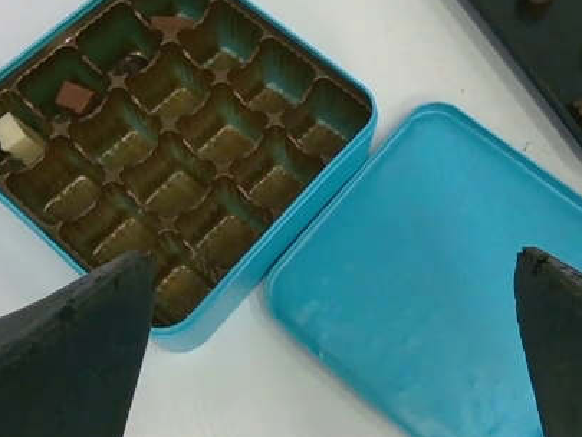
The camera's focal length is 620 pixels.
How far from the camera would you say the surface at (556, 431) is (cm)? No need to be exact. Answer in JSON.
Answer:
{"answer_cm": 12}
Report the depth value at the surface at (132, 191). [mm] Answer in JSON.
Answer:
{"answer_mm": 376}
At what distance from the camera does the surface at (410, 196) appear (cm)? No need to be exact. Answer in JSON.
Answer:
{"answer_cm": 39}
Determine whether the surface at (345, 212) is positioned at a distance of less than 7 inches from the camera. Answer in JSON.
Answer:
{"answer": false}
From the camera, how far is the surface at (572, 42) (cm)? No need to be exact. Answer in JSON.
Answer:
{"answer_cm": 44}
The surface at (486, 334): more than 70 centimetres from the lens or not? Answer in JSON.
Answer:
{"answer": false}
